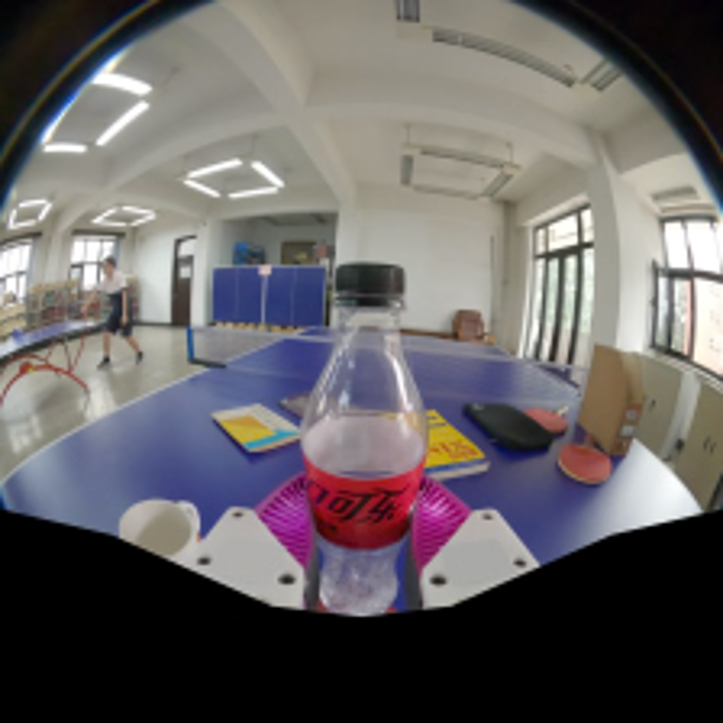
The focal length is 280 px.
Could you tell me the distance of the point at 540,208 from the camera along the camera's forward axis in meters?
3.902

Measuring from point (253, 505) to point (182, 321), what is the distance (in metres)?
9.017

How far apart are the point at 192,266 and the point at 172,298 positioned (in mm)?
1233

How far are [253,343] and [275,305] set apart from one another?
580.8cm

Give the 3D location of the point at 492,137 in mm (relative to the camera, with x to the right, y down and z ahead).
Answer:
(1868, -3203, 2695)

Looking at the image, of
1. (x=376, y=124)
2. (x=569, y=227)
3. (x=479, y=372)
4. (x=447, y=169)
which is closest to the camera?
(x=479, y=372)

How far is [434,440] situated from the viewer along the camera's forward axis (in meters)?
0.575

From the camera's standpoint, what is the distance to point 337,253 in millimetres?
5820

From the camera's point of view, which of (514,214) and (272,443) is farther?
(514,214)

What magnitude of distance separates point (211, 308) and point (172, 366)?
3.748 metres

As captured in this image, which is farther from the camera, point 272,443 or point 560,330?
point 560,330

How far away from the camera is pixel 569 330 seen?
3.677m

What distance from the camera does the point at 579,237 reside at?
308.9 cm

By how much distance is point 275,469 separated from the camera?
1.512ft

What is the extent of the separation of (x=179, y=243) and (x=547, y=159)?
9619 millimetres

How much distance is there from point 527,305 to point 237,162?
615.5 centimetres

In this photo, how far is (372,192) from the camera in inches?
225.35

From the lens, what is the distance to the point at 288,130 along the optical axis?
321.7cm

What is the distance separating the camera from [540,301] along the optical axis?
15.356 ft

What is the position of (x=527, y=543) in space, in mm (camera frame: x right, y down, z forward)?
(237, 262, 282)

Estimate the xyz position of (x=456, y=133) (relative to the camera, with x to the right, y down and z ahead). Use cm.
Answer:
(137.6, -329.0, 288.8)

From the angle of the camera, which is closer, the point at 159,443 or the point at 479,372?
the point at 159,443

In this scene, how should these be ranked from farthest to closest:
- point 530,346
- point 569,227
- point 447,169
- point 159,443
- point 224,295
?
point 224,295 > point 530,346 > point 447,169 > point 569,227 > point 159,443
